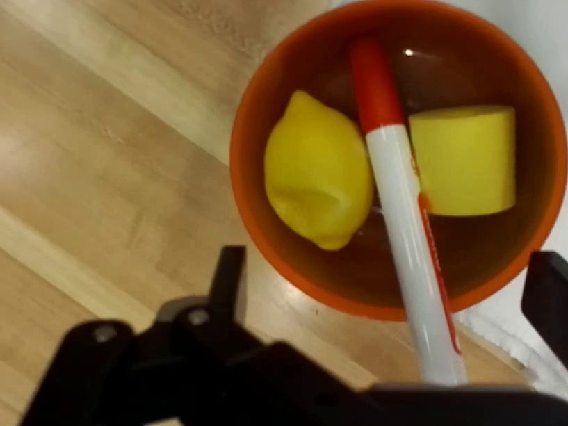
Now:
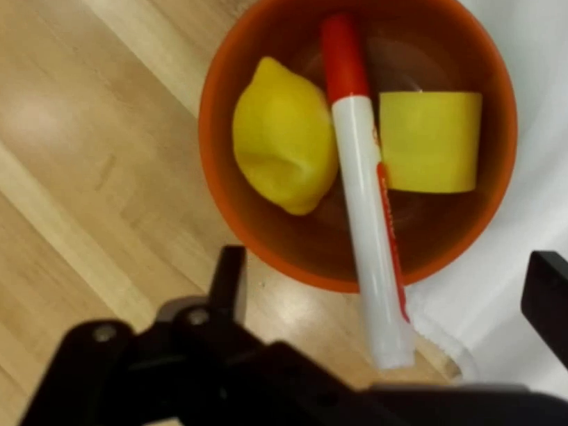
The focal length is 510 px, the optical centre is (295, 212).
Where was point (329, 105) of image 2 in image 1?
[363, 134]
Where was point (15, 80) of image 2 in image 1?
[21, 153]
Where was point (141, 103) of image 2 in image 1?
[159, 155]
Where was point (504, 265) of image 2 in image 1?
hidden
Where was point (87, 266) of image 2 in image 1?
hidden
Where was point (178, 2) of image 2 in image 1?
[180, 49]
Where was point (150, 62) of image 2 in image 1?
[161, 113]
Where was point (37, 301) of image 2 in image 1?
hidden
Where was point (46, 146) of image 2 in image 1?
[66, 213]
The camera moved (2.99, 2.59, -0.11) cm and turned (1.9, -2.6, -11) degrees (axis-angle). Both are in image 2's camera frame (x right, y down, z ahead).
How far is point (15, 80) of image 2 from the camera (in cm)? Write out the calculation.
Match in image 1: (21, 153)
Lens distortion: small
Corrected for the turn = (21, 153) rotated by (-1.9, 2.6, 11) degrees = (65, 124)
Parallax in x = 65 - 15 = 50 px
Pixels from centre = 65 - 295 = -230 px
Depth = (focal length · move right - pixels from centre · move ahead) / parallax = (510 · 2.99 - (-230) · (-0.11)) / 50 = (1524.9 - 25.3) / 50 = 1499.6 / 50 = 30.0 cm
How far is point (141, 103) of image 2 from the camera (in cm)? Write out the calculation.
Match in image 1: (159, 155)
Lens distortion: small
Corrected for the turn = (159, 155) rotated by (-1.9, 2.6, 11) degrees = (195, 150)
Parallax in x = 195 - 141 = 54 px
Pixels from centre = 195 - 295 = -100 px
Depth = (focal length · move right - pixels from centre · move ahead) / parallax = (510 · 2.99 - (-100) · (-0.11)) / 54 = (1524.9 - 11) / 54 = 1513.9 / 54 = 28.0 cm
